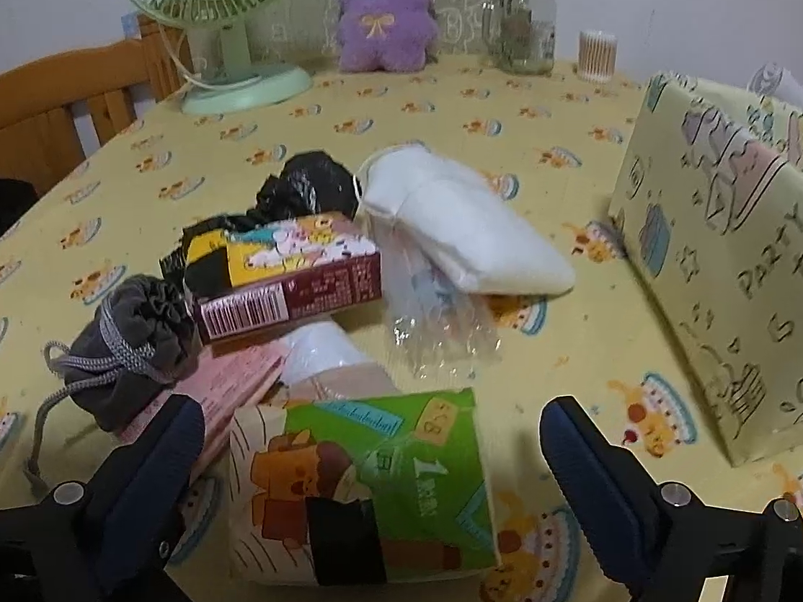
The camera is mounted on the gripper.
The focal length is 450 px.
> I'm wondering how far the purple plush at (388, 27) is from the small cup at (597, 46).
Roughly 28.3 centimetres.
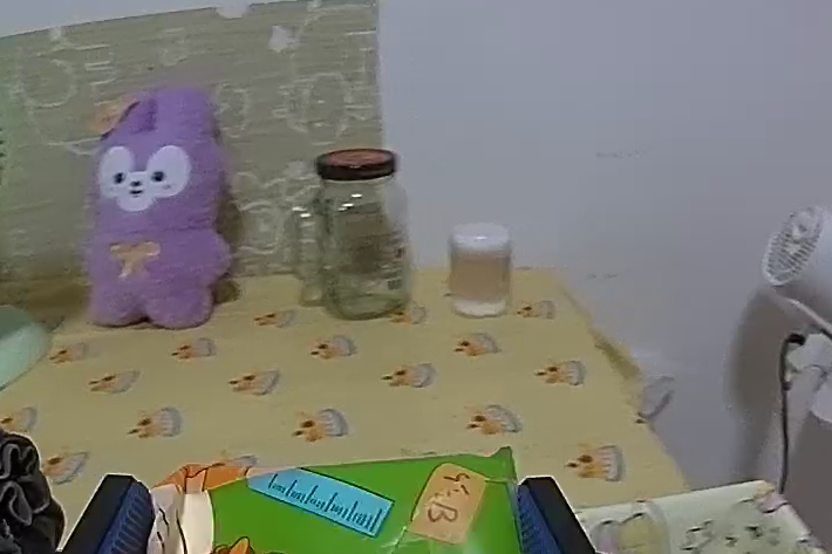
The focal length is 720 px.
> I'm wondering how far the small cup at (481, 248) is from the purple plush at (155, 248).
Roughly 28.3 centimetres.
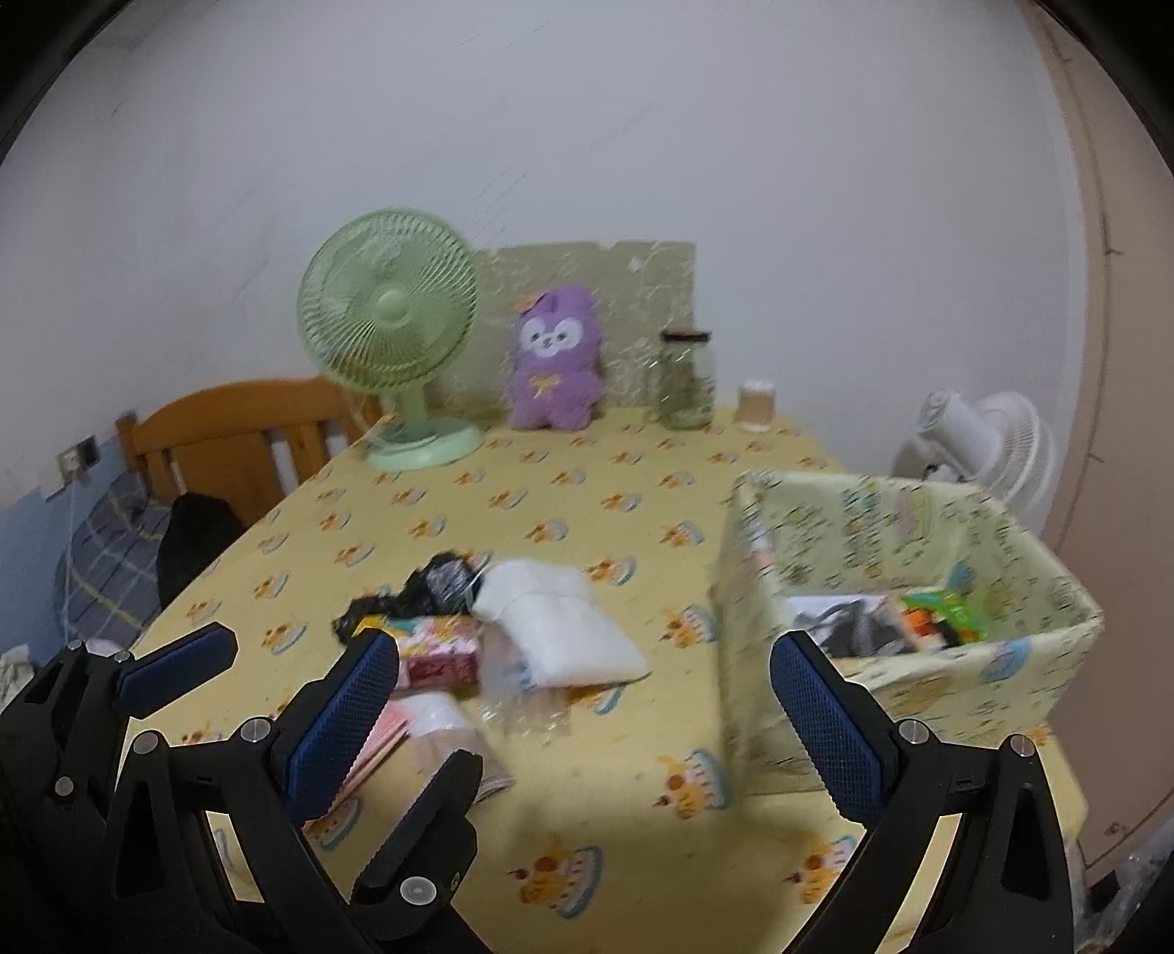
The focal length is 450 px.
> I'm wondering how far the purple plush at (556, 385) is from the pale green fan at (389, 289).
Roughly 27.4 centimetres.
